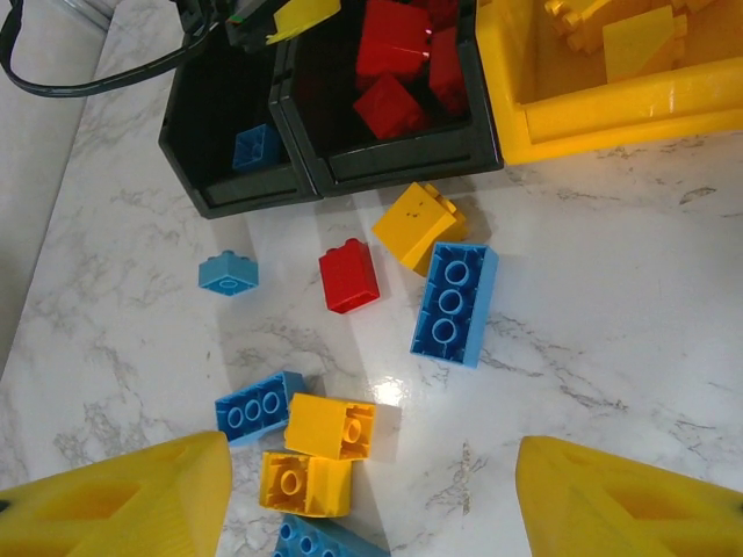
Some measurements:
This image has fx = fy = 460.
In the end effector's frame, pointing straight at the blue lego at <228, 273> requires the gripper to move down.
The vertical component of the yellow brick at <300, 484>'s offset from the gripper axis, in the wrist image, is 14 centimeters down.
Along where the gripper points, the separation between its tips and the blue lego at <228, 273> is 23 centimeters.
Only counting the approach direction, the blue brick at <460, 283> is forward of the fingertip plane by 15 centimeters.
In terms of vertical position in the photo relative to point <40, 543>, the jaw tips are further up.
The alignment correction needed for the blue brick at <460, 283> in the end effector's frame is 5 centimeters right and 3 centimeters down.
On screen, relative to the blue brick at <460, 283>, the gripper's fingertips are lower.
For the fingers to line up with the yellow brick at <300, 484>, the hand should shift 4 centimeters left.
